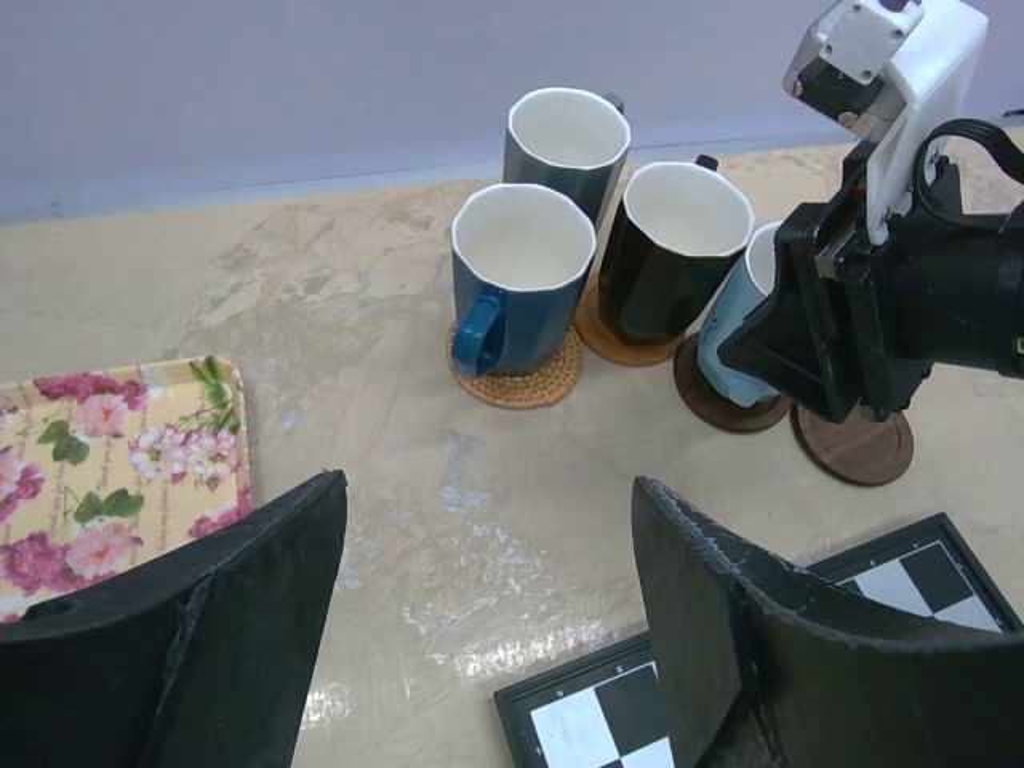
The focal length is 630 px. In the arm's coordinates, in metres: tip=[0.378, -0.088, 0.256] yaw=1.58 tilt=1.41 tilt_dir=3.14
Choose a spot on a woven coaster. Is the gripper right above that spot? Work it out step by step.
Woven coaster: at (541, 388)
Spot straight below the gripper: (467, 660)
Offset right in the picture ≈ 0.045 m
Offset up in the picture ≈ 0.177 m
Picture right, in the arm's axes = (cos(yaw), sin(yaw)) = (cos(1.58), sin(1.58)) = (-0.009, 1.000)
Picture up, in the arm's axes = (-sin(yaw), cos(yaw)) = (-1.000, -0.009)
Move = offset right × picture right + offset up × picture up = 0.045 × (-0.009, 1.000) + 0.177 × (-1.000, -0.009) = (-0.177, 0.043) m
New position = tip + move = (0.378, -0.088) + (-0.177, 0.043) = (0.201, -0.045) m
Length of the move = √((-0.177)² + 0.043²) = 0.182 m
Lined up (within 0.02 m)? 0.182 ≥ 0.02, so no
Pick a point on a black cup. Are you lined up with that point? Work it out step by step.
Black cup: at (684, 223)
Spot straight below the gripper: (467, 660)
Offset right in the picture ≈ 0.126 m
Offset up in the picture ≈ 0.243 m
Picture right, in the arm's axes = (cos(yaw), sin(yaw)) = (cos(1.58), sin(1.58)) = (-0.009, 1.000)
Picture up, in the arm's axes = (-sin(yaw), cos(yaw)) = (-1.000, -0.009)
Move = offset right × picture right + offset up × picture up = 0.126 × (-0.009, 1.000) + 0.243 × (-1.000, -0.009) = (-0.244, 0.124) m
New position = tip + move = (0.378, -0.088) + (-0.244, 0.124) = (0.134, 0.036) m
Length of the move = √((-0.244)² + 0.124²) = 0.274 m
Lined up (within 0.02 m)? 0.274 ≥ 0.02, so no
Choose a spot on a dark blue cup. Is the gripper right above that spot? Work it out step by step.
Dark blue cup: at (524, 244)
Spot straight below the gripper: (467, 660)
Offset right in the picture ≈ 0.022 m
Offset up in the picture ≈ 0.210 m
Picture right, in the arm's axes = (cos(yaw), sin(yaw)) = (cos(1.58), sin(1.58)) = (-0.009, 1.000)
Picture up, in the arm's axes = (-sin(yaw), cos(yaw)) = (-1.000, -0.009)
Move = offset right × picture right + offset up × picture up = 0.022 × (-0.009, 1.000) + 0.210 × (-1.000, -0.009) = (-0.210, 0.020) m
New position = tip + move = (0.378, -0.088) + (-0.210, 0.020) = (0.168, -0.068) m
Length of the move = √((-0.210)² + 0.020²) = 0.211 m
Lined up (within 0.02 m)? 0.211 ≥ 0.02, so no
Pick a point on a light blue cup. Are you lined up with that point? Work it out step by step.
Light blue cup: at (748, 287)
Spot straight below the gripper: (467, 660)
Offset right in the picture ≈ 0.154 m
Offset up in the picture ≈ 0.186 m
Picture right, in the arm's axes = (cos(yaw), sin(yaw)) = (cos(1.58), sin(1.58)) = (-0.009, 1.000)
Picture up, in the arm's axes = (-sin(yaw), cos(yaw)) = (-1.000, -0.009)
Move = offset right × picture right + offset up × picture up = 0.154 × (-0.009, 1.000) + 0.186 × (-1.000, -0.009) = (-0.187, 0.152) m
New position = tip + move = (0.378, -0.088) + (-0.187, 0.152) = (0.191, 0.064) m
Length of the move = √((-0.187)² + 0.152²) = 0.241 m
Lined up (within 0.02 m)? 0.241 ≥ 0.02, so no
